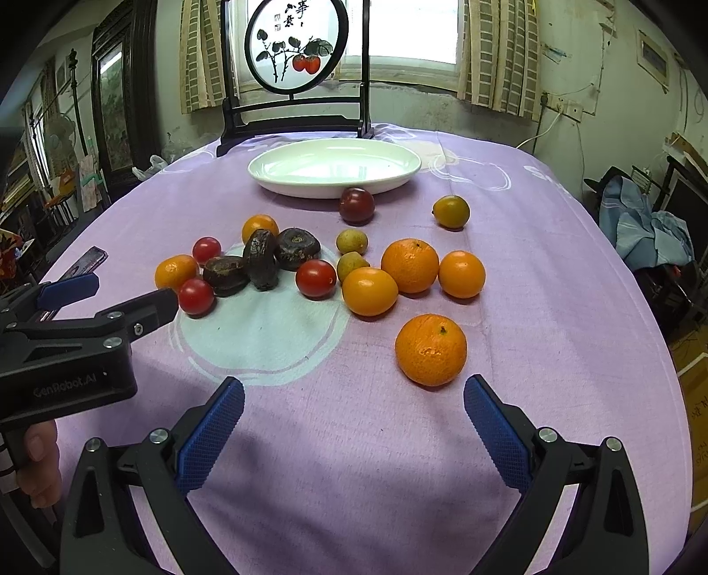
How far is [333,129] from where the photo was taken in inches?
20.59

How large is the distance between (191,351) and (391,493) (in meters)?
0.164

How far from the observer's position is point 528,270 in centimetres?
23.1

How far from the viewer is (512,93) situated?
2.119ft

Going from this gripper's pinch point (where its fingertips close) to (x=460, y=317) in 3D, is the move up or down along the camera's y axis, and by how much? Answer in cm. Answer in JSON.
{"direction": "up", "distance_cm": 2.4}

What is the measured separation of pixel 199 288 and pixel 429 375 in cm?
17.6

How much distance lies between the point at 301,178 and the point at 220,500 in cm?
39.5

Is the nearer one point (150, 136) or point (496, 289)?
point (496, 289)

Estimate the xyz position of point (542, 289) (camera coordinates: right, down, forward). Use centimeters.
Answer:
(17.6, -1.1, 21.2)

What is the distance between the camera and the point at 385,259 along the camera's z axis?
8.11 inches

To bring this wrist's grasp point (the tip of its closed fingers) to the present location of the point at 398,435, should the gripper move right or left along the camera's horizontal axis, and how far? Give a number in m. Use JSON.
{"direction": "right", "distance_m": 0.023}

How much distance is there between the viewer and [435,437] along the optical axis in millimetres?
135

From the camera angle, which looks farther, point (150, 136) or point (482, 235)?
point (150, 136)

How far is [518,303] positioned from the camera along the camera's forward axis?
20.3cm

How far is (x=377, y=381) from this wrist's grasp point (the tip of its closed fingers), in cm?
3.8

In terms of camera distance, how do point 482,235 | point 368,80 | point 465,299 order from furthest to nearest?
point 368,80 > point 482,235 > point 465,299

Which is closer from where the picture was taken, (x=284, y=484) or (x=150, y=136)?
(x=284, y=484)

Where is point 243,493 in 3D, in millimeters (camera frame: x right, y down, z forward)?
(-61, 104, 111)

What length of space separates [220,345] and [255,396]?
5.1 cm

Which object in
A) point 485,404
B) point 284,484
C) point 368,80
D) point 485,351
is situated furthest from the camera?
point 368,80

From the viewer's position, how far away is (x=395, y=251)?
7.96 inches

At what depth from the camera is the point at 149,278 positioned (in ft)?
0.755

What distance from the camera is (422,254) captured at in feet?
0.647

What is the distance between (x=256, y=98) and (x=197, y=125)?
1.383 feet

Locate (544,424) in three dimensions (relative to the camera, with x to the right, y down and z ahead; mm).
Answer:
(121, 79, 130)

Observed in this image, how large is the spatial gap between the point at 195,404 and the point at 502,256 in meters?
0.296

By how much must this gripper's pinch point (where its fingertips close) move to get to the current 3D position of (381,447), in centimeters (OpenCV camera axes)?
(1.3, 4.3, 0.4)
